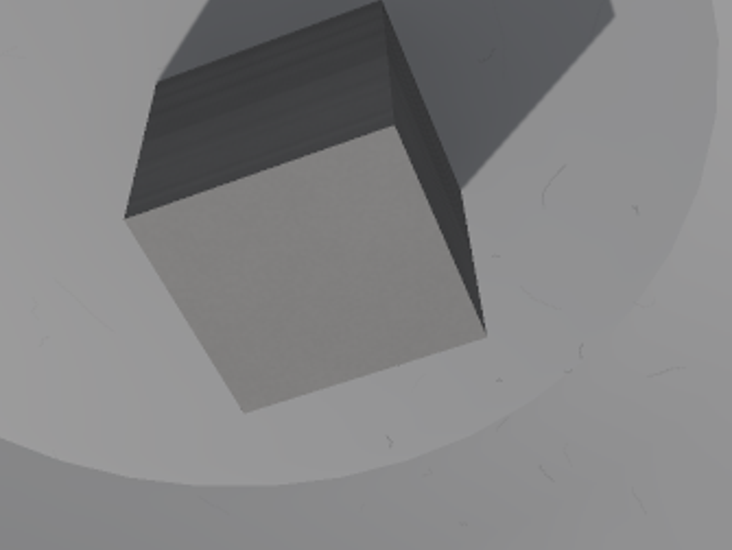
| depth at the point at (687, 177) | 0.190 m. |
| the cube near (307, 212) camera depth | 0.148 m. |
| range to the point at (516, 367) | 0.213 m. |
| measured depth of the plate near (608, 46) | 0.175 m. |
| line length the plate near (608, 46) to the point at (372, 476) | 0.096 m. |
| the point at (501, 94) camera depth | 0.179 m. |
